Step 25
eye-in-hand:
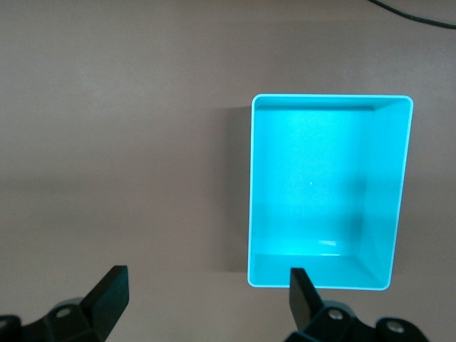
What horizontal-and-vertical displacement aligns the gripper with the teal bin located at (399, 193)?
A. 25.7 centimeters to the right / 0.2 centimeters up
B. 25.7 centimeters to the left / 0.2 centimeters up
A. 25.7 centimeters to the right / 0.2 centimeters up

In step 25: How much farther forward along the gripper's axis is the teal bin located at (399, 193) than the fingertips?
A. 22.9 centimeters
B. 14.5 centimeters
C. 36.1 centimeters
A. 22.9 centimeters

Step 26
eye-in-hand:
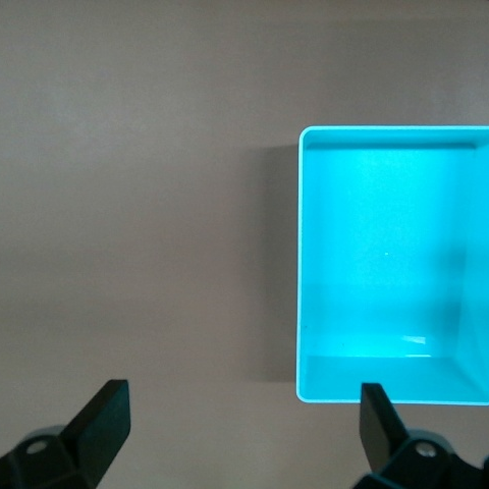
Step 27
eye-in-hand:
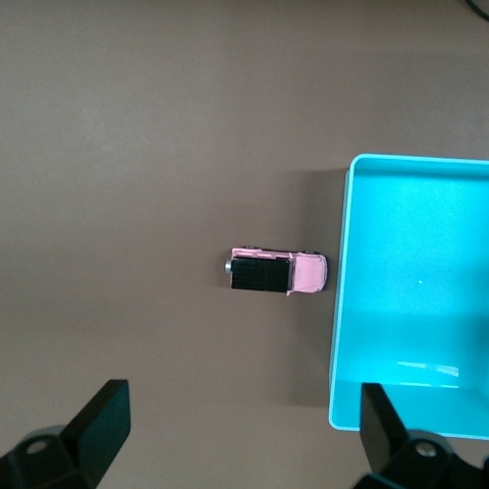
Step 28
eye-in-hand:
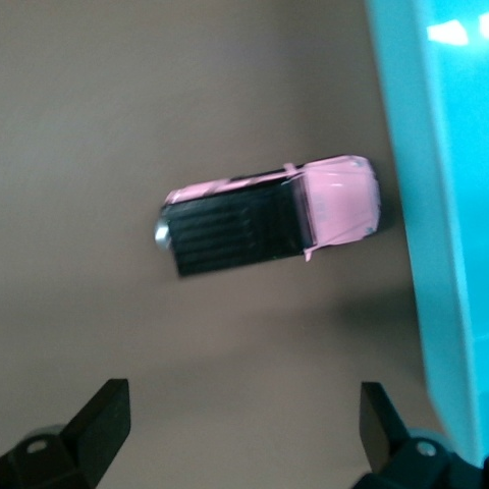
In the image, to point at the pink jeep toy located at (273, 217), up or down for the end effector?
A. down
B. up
B. up

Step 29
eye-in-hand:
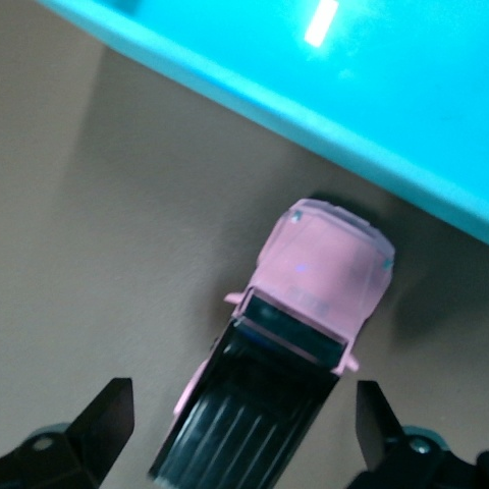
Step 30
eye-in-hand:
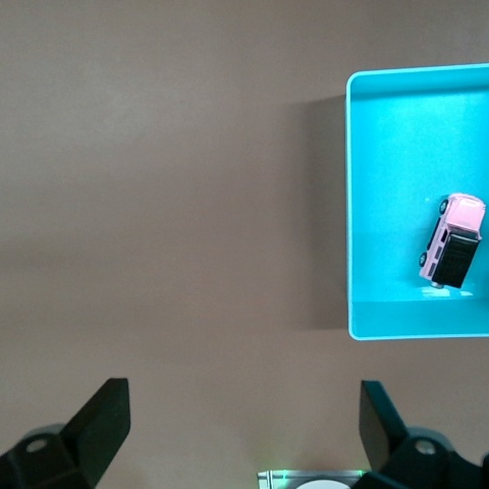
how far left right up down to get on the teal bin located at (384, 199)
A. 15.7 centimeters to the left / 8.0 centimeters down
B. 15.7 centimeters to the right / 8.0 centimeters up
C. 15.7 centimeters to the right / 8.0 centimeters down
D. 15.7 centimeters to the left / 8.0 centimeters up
B. 15.7 centimeters to the right / 8.0 centimeters up

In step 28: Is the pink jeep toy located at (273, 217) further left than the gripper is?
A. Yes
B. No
B. No

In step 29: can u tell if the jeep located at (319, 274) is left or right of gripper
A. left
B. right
B. right

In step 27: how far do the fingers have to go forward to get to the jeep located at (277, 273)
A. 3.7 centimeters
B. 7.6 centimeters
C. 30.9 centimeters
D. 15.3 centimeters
C. 30.9 centimeters

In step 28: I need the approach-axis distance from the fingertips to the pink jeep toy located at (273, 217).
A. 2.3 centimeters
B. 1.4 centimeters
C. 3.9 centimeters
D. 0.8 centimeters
C. 3.9 centimeters

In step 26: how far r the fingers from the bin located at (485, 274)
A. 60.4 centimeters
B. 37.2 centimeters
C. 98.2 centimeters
B. 37.2 centimeters

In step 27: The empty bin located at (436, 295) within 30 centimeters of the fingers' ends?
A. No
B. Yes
A. No

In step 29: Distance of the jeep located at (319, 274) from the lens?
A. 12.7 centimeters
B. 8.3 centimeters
A. 12.7 centimeters

